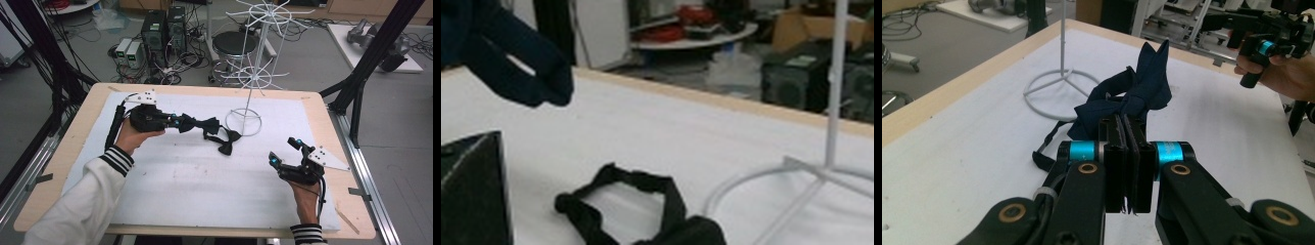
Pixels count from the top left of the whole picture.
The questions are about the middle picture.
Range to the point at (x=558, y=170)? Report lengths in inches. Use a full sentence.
In camera coordinates, the point at (x=558, y=170) has a depth of 16.1 inches.

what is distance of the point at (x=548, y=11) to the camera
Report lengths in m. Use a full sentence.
The point at (x=548, y=11) appears at a camera distance of 1.496 metres.

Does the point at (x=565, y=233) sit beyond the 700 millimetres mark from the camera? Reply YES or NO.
NO.

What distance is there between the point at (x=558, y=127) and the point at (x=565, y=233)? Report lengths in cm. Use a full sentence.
The distance from the point at (x=558, y=127) to the point at (x=565, y=233) is 18.7 centimetres.

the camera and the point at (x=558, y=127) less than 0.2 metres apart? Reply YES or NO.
NO.

